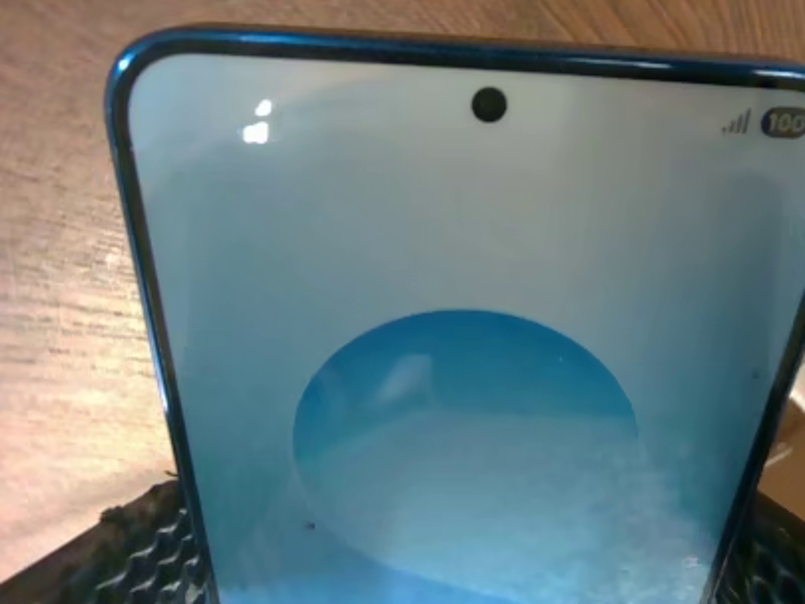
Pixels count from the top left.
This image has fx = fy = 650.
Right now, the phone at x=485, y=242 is 5 centimetres from the gripper tips.
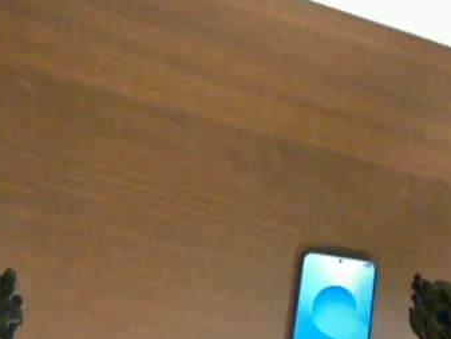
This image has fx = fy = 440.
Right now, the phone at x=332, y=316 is 35 centimetres from the gripper tips.
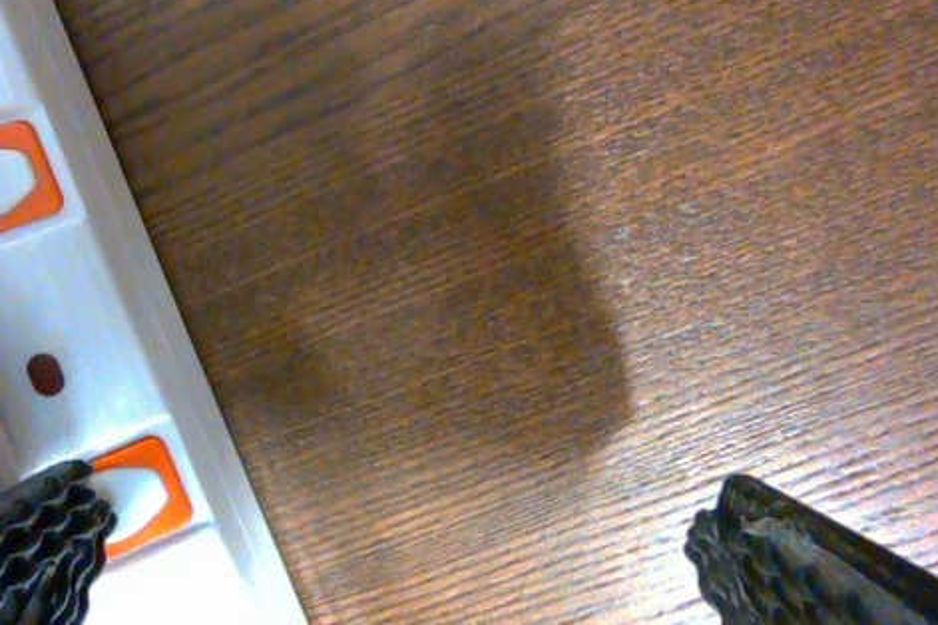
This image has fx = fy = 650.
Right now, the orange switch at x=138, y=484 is 4 centimetres from the gripper tips.
